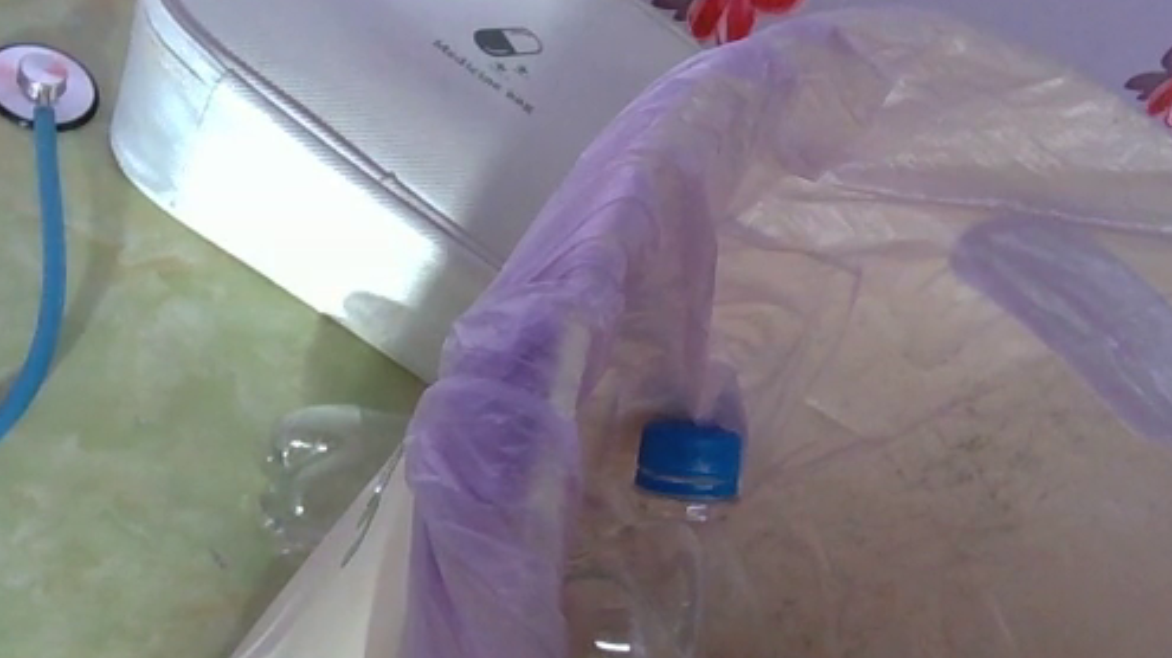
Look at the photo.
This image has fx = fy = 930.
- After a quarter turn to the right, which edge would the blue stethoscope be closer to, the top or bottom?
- Top.
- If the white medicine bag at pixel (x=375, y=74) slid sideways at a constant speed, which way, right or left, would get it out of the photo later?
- Right.
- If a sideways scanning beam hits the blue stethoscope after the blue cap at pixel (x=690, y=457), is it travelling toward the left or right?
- Left.
